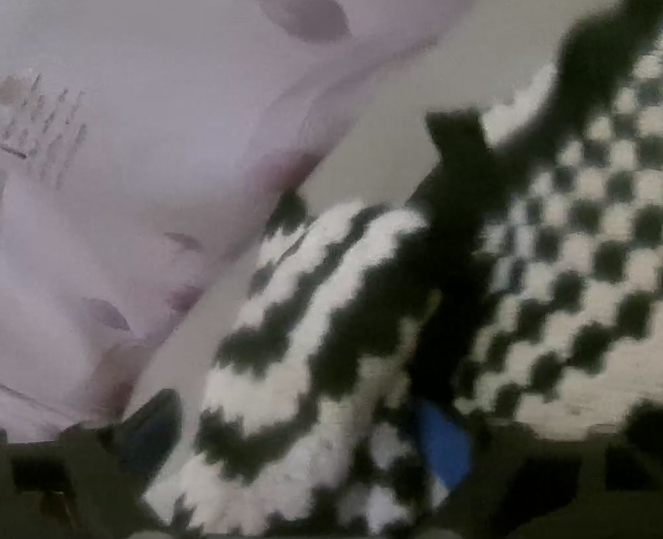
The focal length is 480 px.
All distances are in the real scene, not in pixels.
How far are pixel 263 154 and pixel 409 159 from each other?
0.18m

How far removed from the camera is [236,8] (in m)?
0.36

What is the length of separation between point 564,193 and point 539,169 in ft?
0.06

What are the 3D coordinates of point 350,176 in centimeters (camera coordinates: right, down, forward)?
(1.5, -7.1, 37.6)

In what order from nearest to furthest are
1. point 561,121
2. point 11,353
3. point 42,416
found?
point 561,121, point 11,353, point 42,416

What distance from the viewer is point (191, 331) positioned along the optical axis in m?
0.56

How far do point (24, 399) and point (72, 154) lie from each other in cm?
51.8

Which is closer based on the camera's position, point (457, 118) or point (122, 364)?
point (457, 118)

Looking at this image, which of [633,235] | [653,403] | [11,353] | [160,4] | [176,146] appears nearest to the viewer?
[653,403]

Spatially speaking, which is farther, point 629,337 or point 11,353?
point 11,353

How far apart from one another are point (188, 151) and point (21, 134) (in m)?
0.16

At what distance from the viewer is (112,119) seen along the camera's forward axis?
0.41 metres

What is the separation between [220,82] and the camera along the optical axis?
40.0 centimetres

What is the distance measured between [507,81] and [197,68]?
0.26 m

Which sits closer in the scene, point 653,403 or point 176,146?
point 653,403

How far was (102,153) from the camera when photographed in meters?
0.42

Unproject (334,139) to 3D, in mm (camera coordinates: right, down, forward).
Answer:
(4, -118, 440)

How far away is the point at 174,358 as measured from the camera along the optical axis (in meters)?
0.58

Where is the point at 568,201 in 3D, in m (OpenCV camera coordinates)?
(0.072, -0.021, 0.137)

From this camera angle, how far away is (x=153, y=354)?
700 mm

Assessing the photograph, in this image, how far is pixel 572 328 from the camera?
117 millimetres

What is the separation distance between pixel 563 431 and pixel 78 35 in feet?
1.45

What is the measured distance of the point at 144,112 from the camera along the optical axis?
16.04 inches
